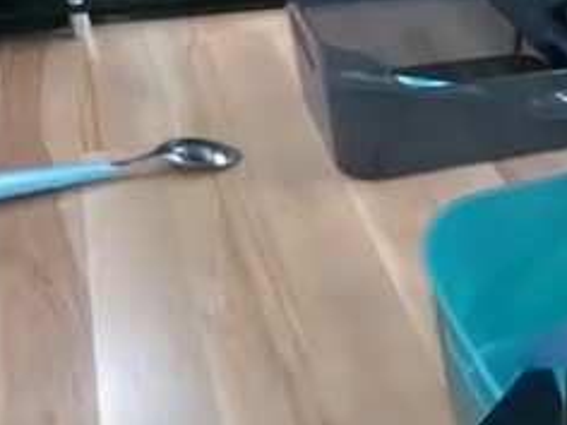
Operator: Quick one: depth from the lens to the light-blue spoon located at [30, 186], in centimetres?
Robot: 45.5
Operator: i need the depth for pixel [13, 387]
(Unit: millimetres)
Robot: 348
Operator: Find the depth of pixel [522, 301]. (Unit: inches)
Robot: 12.8
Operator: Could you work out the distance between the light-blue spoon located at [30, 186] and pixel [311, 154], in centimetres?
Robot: 14.7
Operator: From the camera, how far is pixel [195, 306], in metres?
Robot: 0.378
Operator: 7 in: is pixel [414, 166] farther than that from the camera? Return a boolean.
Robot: True
